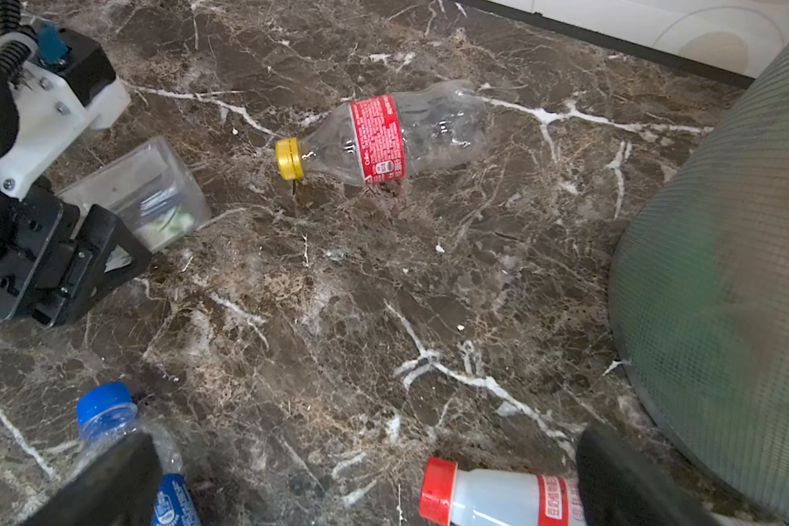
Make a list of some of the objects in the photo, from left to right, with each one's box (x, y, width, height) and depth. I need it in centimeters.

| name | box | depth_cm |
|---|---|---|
| clear plastic cup | [59, 136, 152, 116] | 30.8 |
| clear bottle with yellow cap | [276, 81, 212, 104] | 31.0 |

